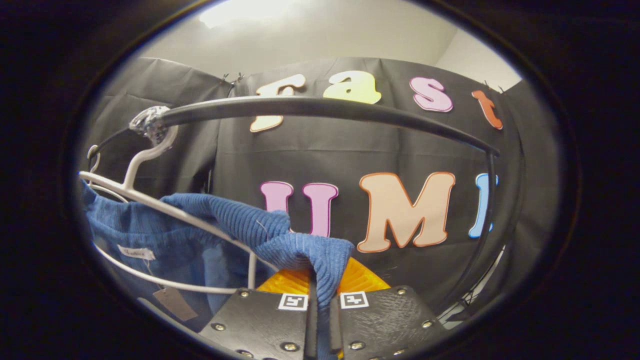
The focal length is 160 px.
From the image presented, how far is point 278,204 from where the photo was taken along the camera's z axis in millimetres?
565

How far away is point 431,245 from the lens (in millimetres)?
429

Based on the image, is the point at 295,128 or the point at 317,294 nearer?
the point at 317,294

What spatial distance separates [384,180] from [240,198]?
565mm

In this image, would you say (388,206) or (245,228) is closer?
(245,228)

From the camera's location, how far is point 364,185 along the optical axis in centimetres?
46.7

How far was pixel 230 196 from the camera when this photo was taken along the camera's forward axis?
63.6 cm

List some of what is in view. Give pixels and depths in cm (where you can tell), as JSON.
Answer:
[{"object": "sewn label", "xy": [136, 252]}, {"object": "paper tag", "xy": [175, 304]}, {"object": "black rail", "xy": [320, 107], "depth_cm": 10.7}, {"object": "white hanger", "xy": [165, 208]}, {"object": "blue garment", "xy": [300, 250], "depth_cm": 9.5}]

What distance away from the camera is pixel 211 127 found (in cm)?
66.9

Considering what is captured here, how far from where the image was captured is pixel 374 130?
503mm

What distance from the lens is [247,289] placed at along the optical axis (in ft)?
0.206

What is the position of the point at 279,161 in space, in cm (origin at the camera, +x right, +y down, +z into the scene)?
(-15.8, -9.6, 58.3)

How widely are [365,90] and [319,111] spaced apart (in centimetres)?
59.0

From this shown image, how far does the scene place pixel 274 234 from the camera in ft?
0.341

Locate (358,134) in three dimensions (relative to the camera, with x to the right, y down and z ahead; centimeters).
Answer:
(12.9, -19.3, 51.5)

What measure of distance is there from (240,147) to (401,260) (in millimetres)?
844

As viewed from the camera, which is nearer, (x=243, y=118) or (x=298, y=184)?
(x=298, y=184)

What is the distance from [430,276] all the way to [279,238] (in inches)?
26.31
